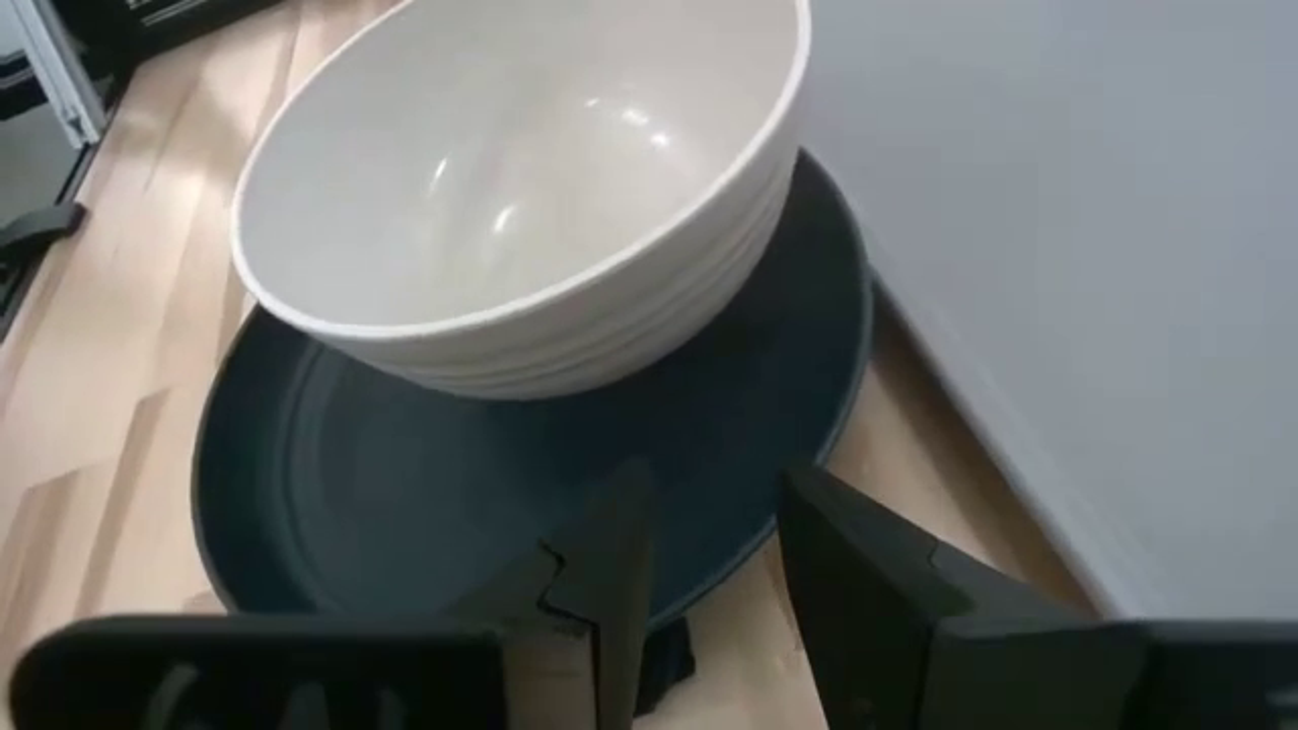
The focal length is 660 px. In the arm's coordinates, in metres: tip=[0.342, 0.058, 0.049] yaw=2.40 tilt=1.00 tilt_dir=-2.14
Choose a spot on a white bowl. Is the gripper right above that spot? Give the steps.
White bowl: pixel (524, 151)
Where the gripper would land: (744, 555)
Error right in the image ≈ -0.062 m
Error up in the image ≈ 0.140 m
Image right, in the arm's axes = (cos(yaw), sin(yaw)) = (cos(2.40), sin(2.40)) = (-0.737, 0.675)
Image up, in the arm's axes = (-sin(yaw), cos(yaw)) = (-0.675, -0.737)
Move = error right * image right + error up * image up = -0.062 * (-0.737, 0.675) + 0.140 * (-0.675, -0.737) = (-0.049, -0.145) m
Goal = tip + move = (0.342, 0.058) + (-0.049, -0.145) = (0.293, -0.087) m
Length of the move = sqrt((-0.049)^2 + (-0.145)^2) = 0.153 m
Lined up (within 0.02 m)? 0.153 >= 0.02, so no
